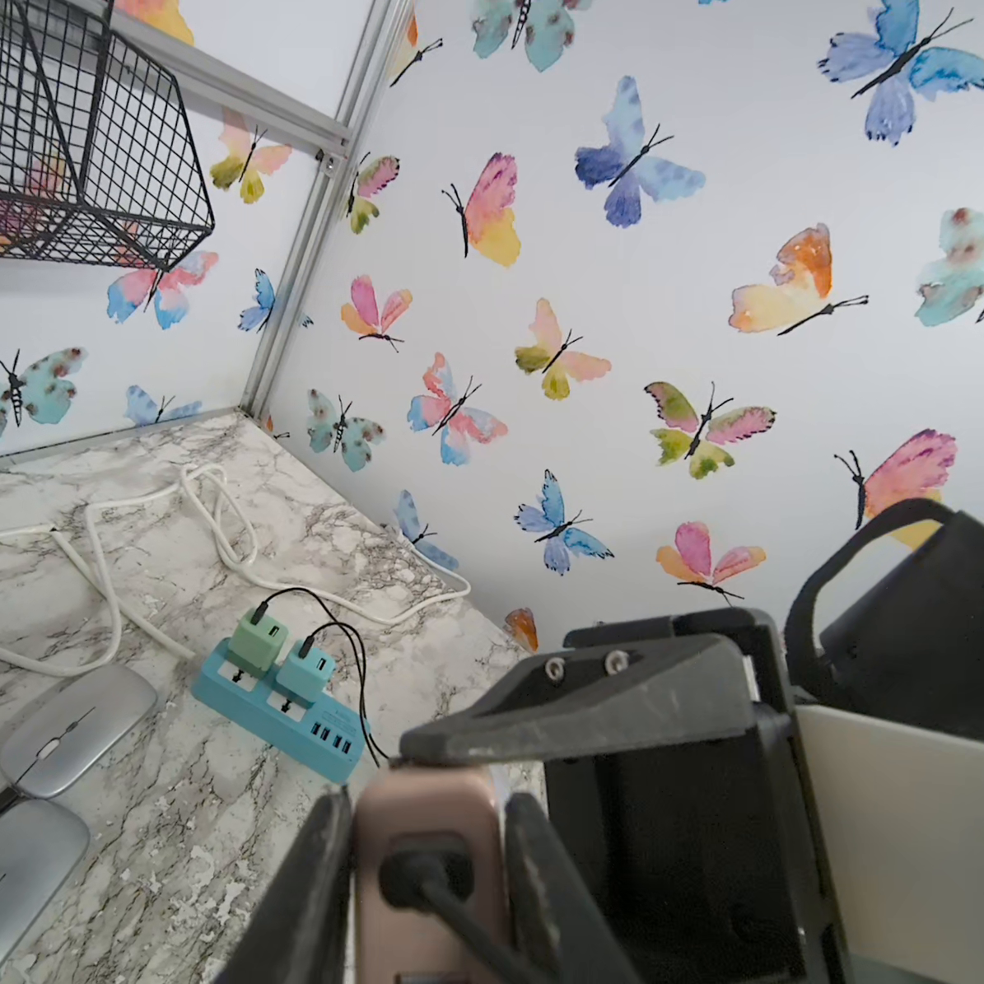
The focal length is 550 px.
Your fingertips get to the block seen at (426, 792) if you move the hand 1 mm to the right, 11 mm up and 5 mm back.
The arm's lateral step to align the jaws with the teal power strip seen at (282, 714) is 120 mm to the left.
The axial distance from the jaws to the teal power strip seen at (282, 714) is 291 mm.
